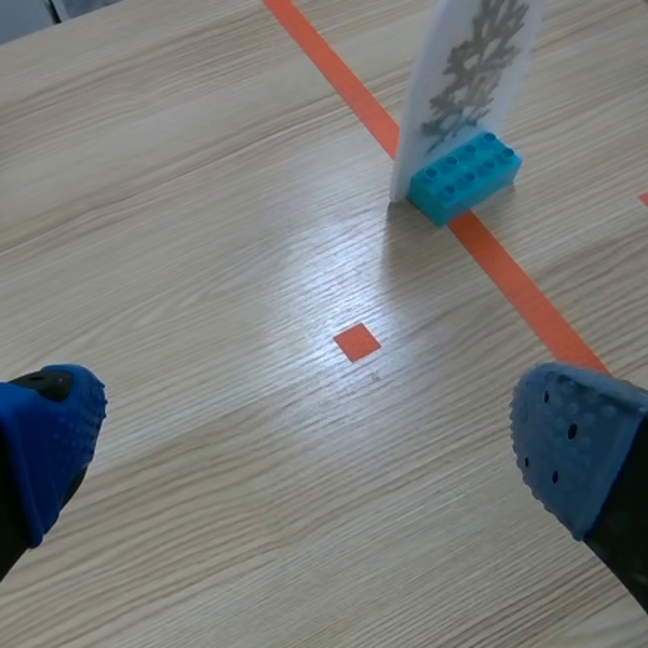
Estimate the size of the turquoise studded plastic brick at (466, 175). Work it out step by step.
Actual size ~ 6.7 cm
Edge pixels: (419, 206), (510, 148)
Size in the image = sqrt((510 - 419)**2 + (206 - 148)**2) = 108 px
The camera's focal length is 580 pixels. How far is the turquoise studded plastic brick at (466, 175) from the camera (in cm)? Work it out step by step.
Distance = focal length * actual size / size in the image = 580 * 6.7 / 108 = 36.0 cm
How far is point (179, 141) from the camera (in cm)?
41.6
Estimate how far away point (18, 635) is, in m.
0.28
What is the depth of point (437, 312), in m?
0.34
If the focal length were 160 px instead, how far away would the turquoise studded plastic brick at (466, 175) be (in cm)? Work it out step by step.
Distance = focal length * actual size / size in the image = 160 * 6.7 / 108 = 9.9 cm
